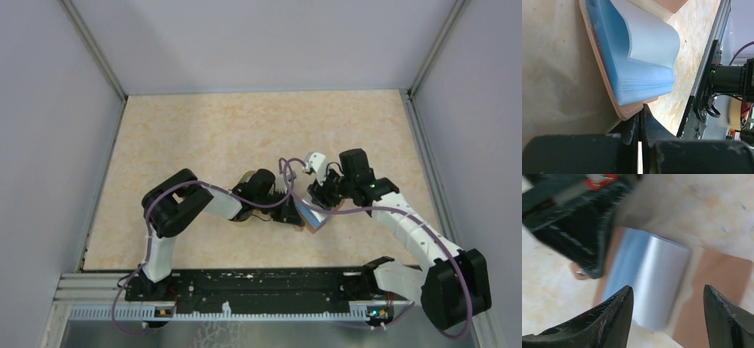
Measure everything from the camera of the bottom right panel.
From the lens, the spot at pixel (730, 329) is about 79 mm away.
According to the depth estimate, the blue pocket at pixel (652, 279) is 221 mm from the camera.
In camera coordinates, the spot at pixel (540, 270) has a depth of 257 mm.
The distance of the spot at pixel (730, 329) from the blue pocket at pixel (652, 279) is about 144 mm.
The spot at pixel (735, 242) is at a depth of 234 mm.
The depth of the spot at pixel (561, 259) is 253 mm.
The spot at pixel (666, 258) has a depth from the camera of 222 mm.
